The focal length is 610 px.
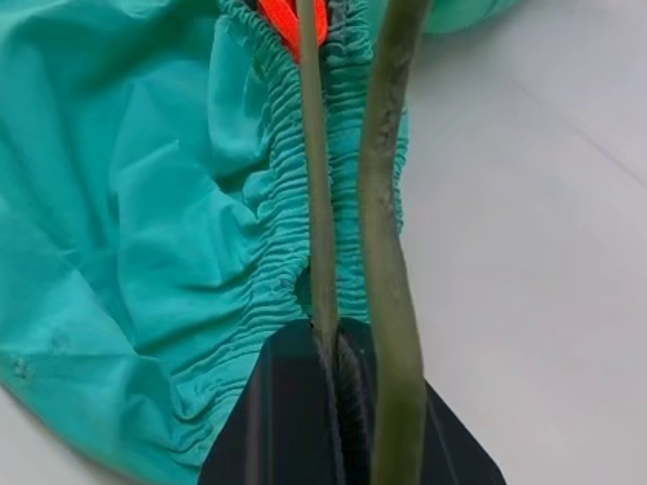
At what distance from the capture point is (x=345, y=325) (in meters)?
0.08

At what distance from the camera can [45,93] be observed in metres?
0.17

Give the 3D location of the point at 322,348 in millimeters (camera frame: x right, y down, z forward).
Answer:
(0, 14, 81)

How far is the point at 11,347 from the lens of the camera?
0.425 feet

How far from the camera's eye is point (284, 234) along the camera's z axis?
115mm

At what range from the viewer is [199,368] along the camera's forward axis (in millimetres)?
125

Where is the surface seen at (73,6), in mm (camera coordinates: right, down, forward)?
(-74, -70, 177)

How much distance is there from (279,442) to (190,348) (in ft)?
0.22

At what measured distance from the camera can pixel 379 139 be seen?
0.07 meters

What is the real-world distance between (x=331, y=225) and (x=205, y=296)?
45mm

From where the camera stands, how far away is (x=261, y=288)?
4.56 inches

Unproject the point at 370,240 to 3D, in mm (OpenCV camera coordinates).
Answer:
(5, 0, 69)

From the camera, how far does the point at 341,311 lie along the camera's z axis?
9.8 centimetres

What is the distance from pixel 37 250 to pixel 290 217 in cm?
6.6

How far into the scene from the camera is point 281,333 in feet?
0.27

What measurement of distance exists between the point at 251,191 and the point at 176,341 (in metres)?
0.04
